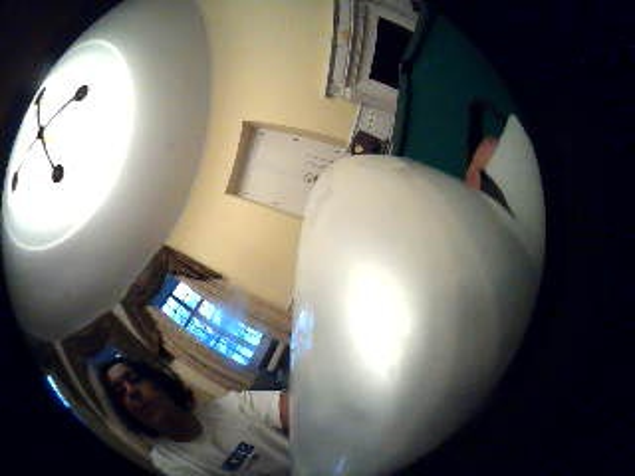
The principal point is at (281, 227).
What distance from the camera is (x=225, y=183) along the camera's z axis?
281.8cm

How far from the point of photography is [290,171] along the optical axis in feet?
8.719

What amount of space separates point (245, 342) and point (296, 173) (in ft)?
10.288

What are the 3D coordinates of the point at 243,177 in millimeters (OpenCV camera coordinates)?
(-744, -979, 2862)

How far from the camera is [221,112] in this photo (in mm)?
2451

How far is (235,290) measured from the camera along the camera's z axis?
7.309 feet

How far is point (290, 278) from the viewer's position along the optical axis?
92.67 inches

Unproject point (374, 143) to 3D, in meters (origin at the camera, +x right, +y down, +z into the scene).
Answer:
(1.325, -1.204, 1.812)

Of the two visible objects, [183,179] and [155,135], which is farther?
[183,179]

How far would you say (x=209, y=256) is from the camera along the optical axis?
2592 millimetres

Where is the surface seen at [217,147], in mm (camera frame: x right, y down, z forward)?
(-1304, -1633, 2766)

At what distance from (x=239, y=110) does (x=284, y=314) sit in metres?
3.579

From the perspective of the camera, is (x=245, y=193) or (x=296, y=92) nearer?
(x=296, y=92)

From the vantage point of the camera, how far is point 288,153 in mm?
2642

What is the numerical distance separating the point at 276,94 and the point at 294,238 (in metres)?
2.503

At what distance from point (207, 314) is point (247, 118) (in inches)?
147.22

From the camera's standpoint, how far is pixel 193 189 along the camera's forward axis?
297.8 cm

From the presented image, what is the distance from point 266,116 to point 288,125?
451 millimetres

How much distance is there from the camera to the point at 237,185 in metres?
2.892

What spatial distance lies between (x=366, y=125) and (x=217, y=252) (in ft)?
10.693

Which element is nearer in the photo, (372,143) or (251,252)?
(372,143)
